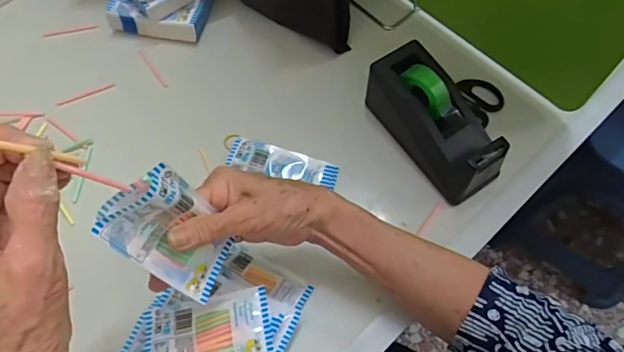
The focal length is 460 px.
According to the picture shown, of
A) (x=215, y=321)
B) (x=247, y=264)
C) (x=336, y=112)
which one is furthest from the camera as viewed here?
(x=336, y=112)

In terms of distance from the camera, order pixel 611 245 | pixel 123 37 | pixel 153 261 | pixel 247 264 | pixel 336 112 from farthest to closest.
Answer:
pixel 611 245, pixel 123 37, pixel 336 112, pixel 247 264, pixel 153 261

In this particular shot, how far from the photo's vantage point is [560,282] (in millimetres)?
1050

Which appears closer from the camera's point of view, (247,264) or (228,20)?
(247,264)

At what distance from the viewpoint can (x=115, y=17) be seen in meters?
0.55

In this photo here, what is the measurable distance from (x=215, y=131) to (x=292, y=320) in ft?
0.80

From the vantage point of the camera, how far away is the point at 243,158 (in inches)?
18.42

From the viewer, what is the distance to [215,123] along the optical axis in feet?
1.75

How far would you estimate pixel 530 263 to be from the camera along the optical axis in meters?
1.06

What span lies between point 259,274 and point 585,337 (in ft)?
0.87

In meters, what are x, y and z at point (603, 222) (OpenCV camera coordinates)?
(0.715, 0.114, 1.112)

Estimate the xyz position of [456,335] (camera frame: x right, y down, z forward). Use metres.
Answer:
(0.114, 0.126, 0.360)

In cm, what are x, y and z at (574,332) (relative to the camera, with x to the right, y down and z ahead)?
(19.1, 11.3, 32.8)

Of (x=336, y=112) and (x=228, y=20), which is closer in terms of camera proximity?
(x=336, y=112)

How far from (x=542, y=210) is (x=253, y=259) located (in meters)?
0.88

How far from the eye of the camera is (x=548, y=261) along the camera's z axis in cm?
104.8

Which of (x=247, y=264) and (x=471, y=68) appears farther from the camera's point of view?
(x=471, y=68)

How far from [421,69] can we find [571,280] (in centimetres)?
84.9

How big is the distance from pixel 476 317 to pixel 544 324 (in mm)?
49

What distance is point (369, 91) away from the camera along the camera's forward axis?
0.48 m

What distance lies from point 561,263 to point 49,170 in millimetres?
1071

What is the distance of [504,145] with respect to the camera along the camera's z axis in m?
0.40

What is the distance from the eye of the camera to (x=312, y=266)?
42.9cm
